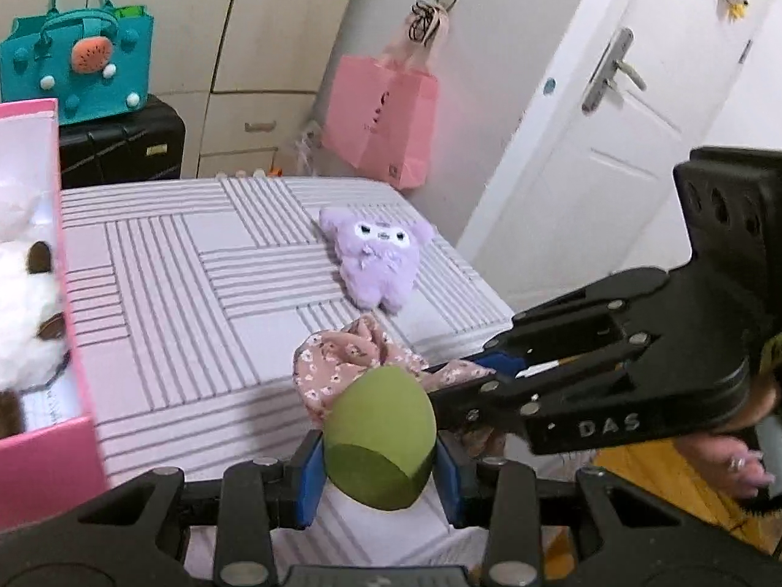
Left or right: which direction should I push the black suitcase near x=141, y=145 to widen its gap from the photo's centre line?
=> Left.
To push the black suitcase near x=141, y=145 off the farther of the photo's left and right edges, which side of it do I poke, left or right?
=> Left.
